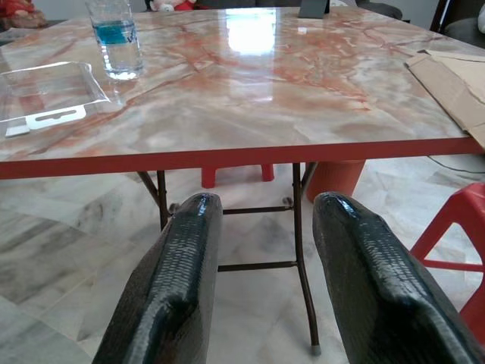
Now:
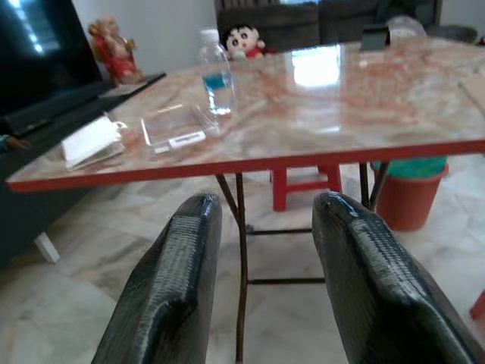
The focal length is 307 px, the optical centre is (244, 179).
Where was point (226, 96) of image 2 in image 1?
[127, 56]
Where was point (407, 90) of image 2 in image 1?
[352, 67]
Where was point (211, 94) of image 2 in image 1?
[106, 51]
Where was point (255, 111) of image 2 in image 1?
[169, 79]
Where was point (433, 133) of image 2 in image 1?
[388, 126]
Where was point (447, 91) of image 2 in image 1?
[395, 72]
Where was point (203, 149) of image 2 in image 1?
[85, 131]
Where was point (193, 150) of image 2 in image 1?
[70, 133]
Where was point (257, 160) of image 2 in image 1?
[160, 155]
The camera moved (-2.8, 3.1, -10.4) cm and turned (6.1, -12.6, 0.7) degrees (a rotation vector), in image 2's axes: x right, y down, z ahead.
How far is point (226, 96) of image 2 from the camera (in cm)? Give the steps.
In image 1: (127, 56)
Lens distortion: small
Corrected for the turn = (127, 56) rotated by (-6.1, 12.6, -0.7) degrees = (201, 99)
Shift in x = 201 - 226 = -25 px
Pixels from centre = 201 - 244 = -43 px
Depth = (focal length * move right - pixels from centre * move ahead) / shift = (307 * (-2.8) - (-43) * (-10.4)) / (-25) = (-859.6 - 447.2) / (-25) = -1306.8 / (-25) = 52.3 cm
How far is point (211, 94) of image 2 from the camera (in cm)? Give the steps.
In image 1: (106, 51)
Lens distortion: small
Corrected for the turn = (106, 51) rotated by (-6.1, 12.6, -0.7) degrees = (183, 96)
Shift in x = 183 - 211 = -28 px
Pixels from centre = 183 - 244 = -61 px
Depth = (focal length * move right - pixels from centre * move ahead) / shift = (307 * (-2.8) - (-61) * (-10.4)) / (-28) = (-859.6 - 634.4) / (-28) = -1494 / (-28) = 53.4 cm
